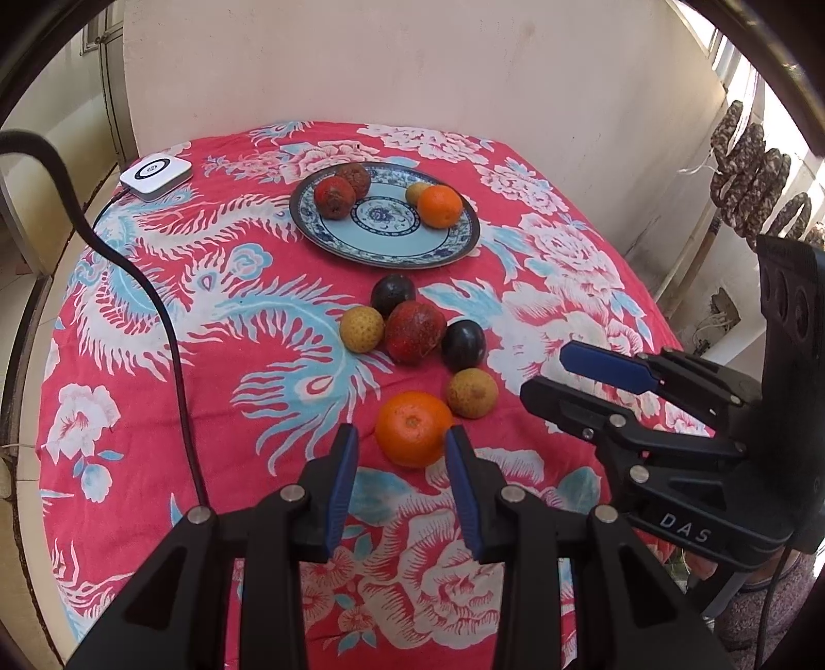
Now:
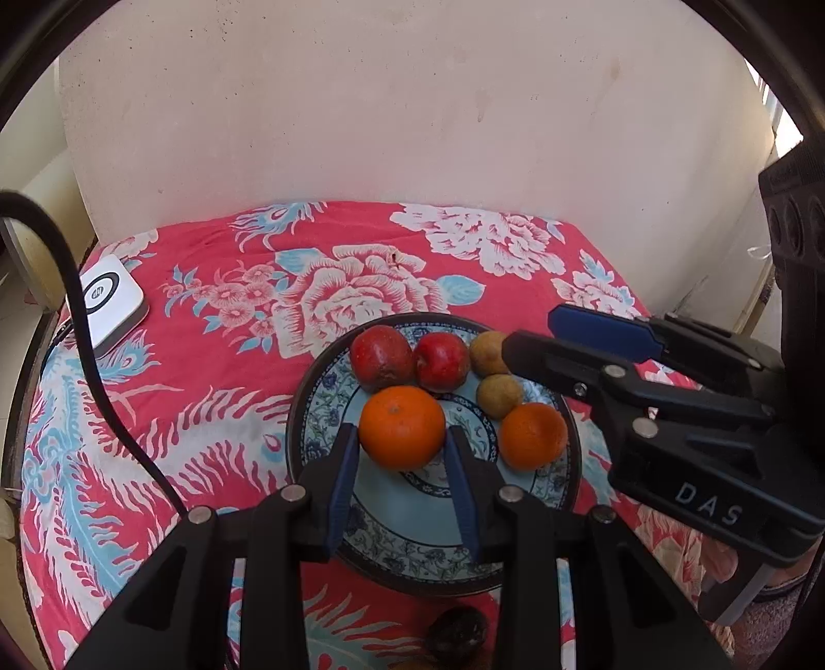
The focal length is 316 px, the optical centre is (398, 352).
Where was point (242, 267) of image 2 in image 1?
[258, 153]
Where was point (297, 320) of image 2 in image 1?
[296, 170]
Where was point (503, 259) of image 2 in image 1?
[437, 152]
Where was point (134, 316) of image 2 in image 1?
[184, 174]
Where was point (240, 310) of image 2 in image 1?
[258, 169]
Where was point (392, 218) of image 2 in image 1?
[358, 131]
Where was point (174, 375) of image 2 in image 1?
[214, 197]
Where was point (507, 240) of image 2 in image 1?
[442, 144]
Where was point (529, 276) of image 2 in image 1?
[455, 161]
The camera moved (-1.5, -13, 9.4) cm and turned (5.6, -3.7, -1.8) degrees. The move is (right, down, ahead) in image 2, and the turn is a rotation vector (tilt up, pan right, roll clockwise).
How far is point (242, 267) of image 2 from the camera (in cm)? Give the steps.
Same point in image 1: (258, 153)
Lens distortion: too large to triangulate
Estimated depth ≈ 20.0 cm
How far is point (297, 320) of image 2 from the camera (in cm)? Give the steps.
Same point in image 1: (296, 170)
Lens distortion: too large to triangulate
Estimated depth ≈ 18.1 cm
